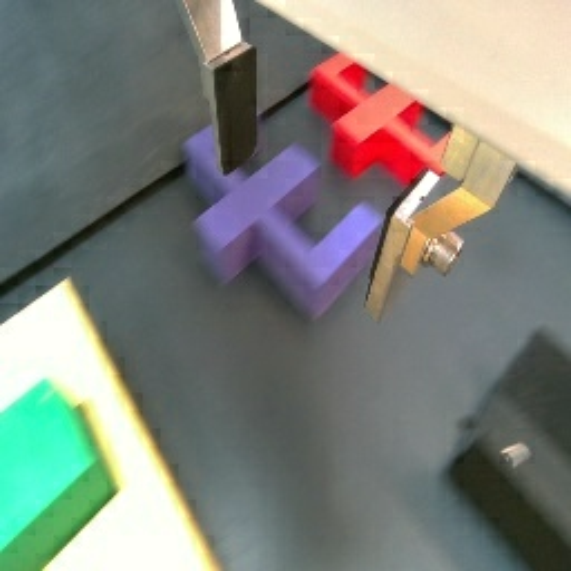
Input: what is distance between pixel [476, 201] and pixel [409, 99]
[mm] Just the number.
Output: 278
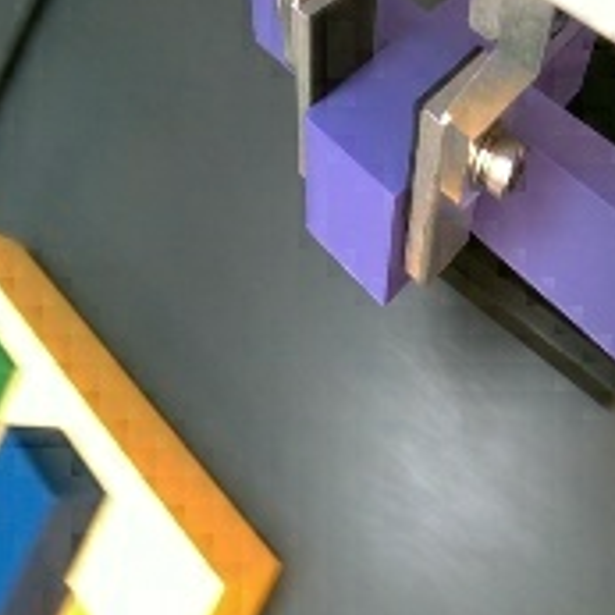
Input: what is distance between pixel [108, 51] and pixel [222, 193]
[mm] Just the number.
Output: 122
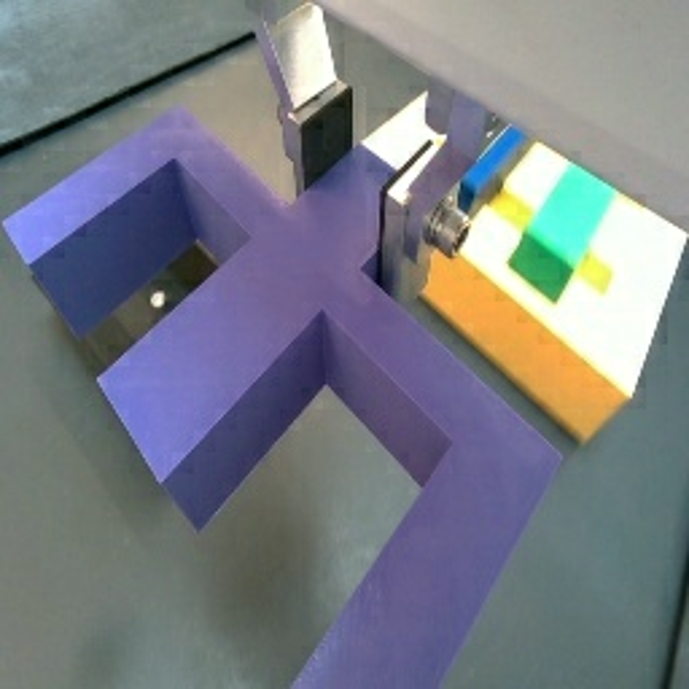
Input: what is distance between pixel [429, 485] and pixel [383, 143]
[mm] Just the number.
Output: 283
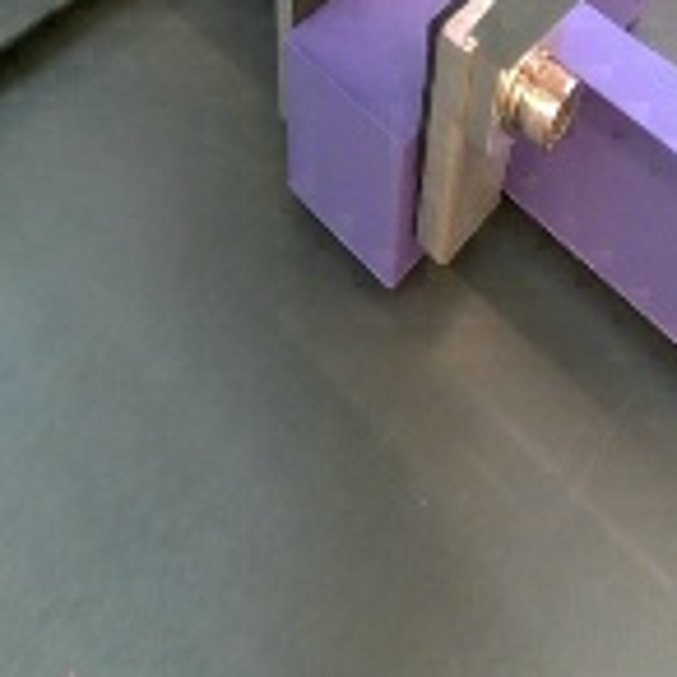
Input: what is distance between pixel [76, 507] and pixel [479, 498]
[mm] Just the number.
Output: 71
